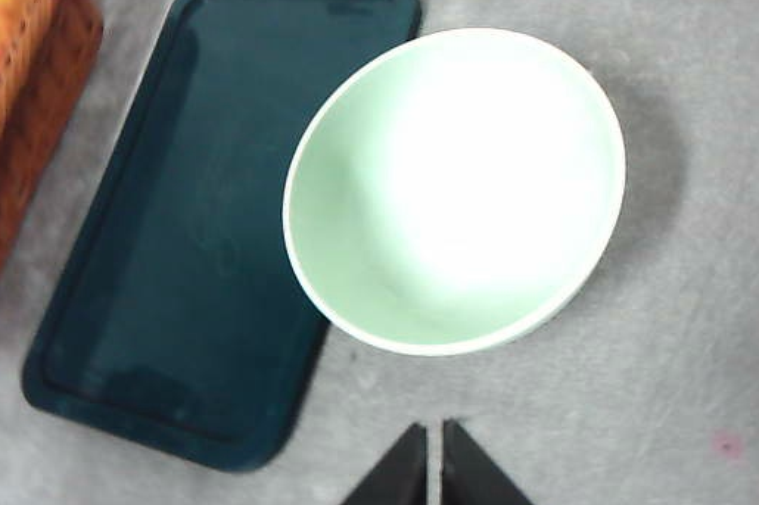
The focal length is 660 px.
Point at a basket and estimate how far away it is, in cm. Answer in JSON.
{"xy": [18, 119], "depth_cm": 36.7}
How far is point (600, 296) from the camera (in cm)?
27.8
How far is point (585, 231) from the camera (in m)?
0.276
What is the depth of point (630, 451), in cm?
25.6
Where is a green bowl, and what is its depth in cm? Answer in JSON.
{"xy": [457, 175], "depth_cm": 31.9}
